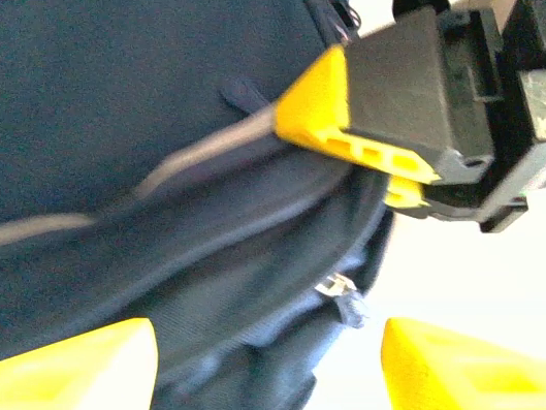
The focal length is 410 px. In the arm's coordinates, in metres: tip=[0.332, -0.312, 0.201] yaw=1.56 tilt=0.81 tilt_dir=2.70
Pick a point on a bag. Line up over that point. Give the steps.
Bag: at (71, 85)
Spot straight below the gripper: (196, 325)
Error right in the image ≈ -0.055 m
Error up in the image ≈ 0.108 m
Image right, in the arm's axes = (cos(yaw), sin(yaw)) = (cos(1.56), sin(1.56)) = (0.011, 1.000)
Image up, in the arm's axes = (-sin(yaw), cos(yaw)) = (-1.000, 0.011)
Move = error right · image right + error up · image up = -0.055 · (0.011, 1.000) + 0.108 · (-1.000, 0.011) = (-0.109, -0.054) m
Target = tip + move = (0.332, -0.312) + (-0.109, -0.054) = (0.223, -0.366) m
Length of the move = √((-0.109)² + (-0.054)²) = 0.122 m
Already lined up (within 0.02 m)? 0.122 ≥ 0.02, so no
